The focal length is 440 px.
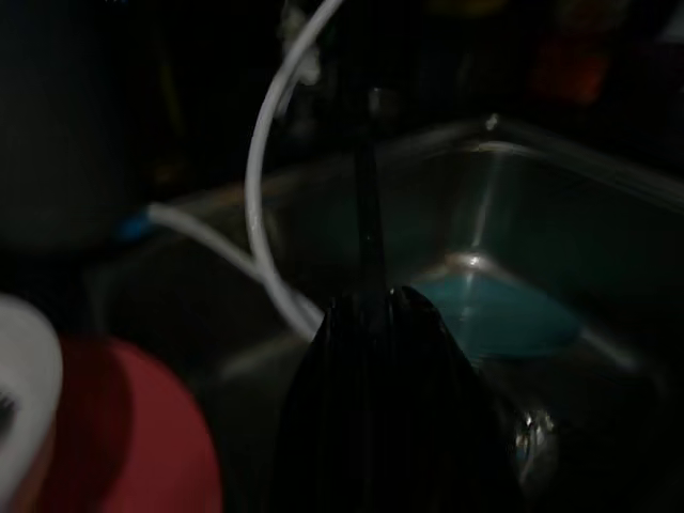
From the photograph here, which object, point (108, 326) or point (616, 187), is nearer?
point (108, 326)

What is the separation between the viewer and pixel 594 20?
0.51 meters

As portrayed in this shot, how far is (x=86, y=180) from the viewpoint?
301 millimetres

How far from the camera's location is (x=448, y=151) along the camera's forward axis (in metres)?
0.51

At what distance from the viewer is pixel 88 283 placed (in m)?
0.32

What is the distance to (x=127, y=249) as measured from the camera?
13.92 inches

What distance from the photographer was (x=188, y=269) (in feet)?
1.25

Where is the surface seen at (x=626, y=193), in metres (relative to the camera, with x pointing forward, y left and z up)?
(0.451, -0.295, 0.060)

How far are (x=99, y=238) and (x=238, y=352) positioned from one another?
185 millimetres

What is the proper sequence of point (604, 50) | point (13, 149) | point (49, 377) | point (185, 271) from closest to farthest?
1. point (49, 377)
2. point (13, 149)
3. point (185, 271)
4. point (604, 50)

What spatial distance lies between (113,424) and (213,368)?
252 mm

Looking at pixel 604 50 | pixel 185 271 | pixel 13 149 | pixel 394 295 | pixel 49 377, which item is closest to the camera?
pixel 394 295

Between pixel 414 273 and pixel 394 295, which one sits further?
pixel 414 273

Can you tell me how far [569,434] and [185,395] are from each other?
39.5cm

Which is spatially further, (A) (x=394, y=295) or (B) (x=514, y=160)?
(B) (x=514, y=160)

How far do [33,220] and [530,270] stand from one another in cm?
52.8

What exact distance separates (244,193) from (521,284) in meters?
0.38

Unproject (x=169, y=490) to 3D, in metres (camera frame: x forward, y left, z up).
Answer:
(0.171, 0.070, -0.095)

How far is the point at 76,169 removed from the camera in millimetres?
293

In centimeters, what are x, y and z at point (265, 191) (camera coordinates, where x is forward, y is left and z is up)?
(41.0, 7.5, 5.7)

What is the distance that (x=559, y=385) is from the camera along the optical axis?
0.47m

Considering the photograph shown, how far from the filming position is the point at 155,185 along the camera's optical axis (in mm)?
386

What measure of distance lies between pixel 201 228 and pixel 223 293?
0.229ft
